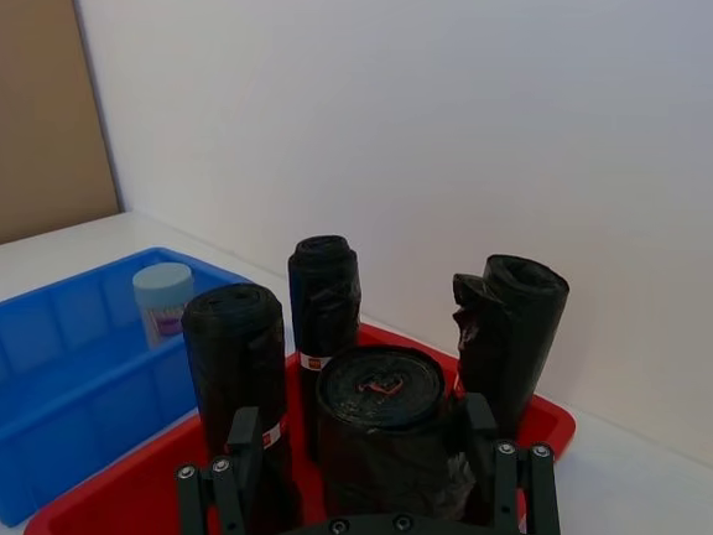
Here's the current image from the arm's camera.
In this picture, how far from the camera is the jar at <162, 301>?
A) 1.223m
B) 0.589m
C) 0.849m
D) 0.409m
-> D
From where this photo was taken, how far away is the spot at pixel <677, 305>?
A) 0.320m
B) 0.693m
-> A
distance camera the spot at pixel <264, 56>
A) 0.829m
B) 0.498m
-> B
Where along the depth axis is the black roll at <383, 425>, counting from the camera?
A) 0.304m
B) 0.157m
-> B
Depth estimate for the blue box at <42, 388>, please.
A) 0.419m
B) 0.214m
-> A
Is the spot at pixel <193, 123> farther from the camera than the spot at pixel <379, 365>, or is it the other way around?
A) the spot at pixel <379, 365>
B) the spot at pixel <193, 123>
-> B
